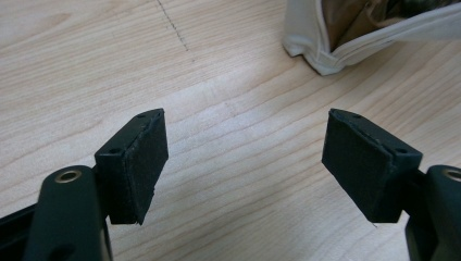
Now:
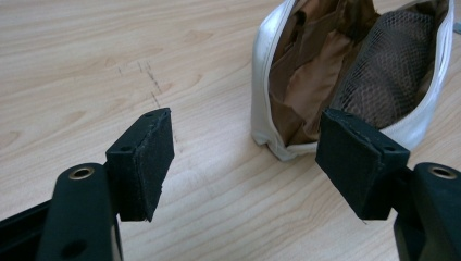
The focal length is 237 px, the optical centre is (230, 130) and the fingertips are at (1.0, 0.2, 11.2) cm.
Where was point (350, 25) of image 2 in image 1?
out of view
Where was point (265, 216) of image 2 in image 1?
[302, 139]
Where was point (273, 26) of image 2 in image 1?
out of view
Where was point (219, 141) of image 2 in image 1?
[241, 51]
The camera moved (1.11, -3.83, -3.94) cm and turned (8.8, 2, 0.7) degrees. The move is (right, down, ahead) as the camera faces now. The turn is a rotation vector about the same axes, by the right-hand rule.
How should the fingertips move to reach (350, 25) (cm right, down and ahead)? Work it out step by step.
In image 1: out of view, so can't triangulate
Depth ≈ 28.6 cm
Right of the camera ≈ 14.6 cm
Down from the camera ≈ -12.8 cm
Offset = (right, down, depth) − fingertips = (14.6, -12.8, 28.6) − (1.0, 0.2, 11.2) = (13.6, -13.0, 17.4) cm
Between the fingers? no
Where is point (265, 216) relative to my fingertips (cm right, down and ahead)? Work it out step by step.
In image 1: (302, 139)
Lens distortion: small
With the camera's turn undone = (302, 139) rotated by (-8.8, -2, -0.7) degrees = (295, 175)
Disparity in y = 175 − 216 = -41 px
Pixels from centre = 175 − 130 = 45 px
Depth = (focal length × move down − pixels from centre × move ahead) ÷ disparity = (237 × (-3.83) − 45 × (-3.94)) ÷ (-41) = (-907.71 − (-177.3)) ÷ (-41) = -730.41 ÷ (-41) = 17.8 cm
Right of the camera = (x − centre x) × depth ÷ focal length = (265 − 230) × 17.8 ÷ 237 = 2.6 cm
Down from the camera = (y − centre y) × depth ÷ focal length = (216 − 130) × 17.8 ÷ 237 = 6.5 cm
Offset = (right, down, depth) − fingertips = (2.6, 6.5, 17.8) − (1.0, 0.2, 11.2) = (1.6, 6.3, 6.6) cm
Between the fingers? no
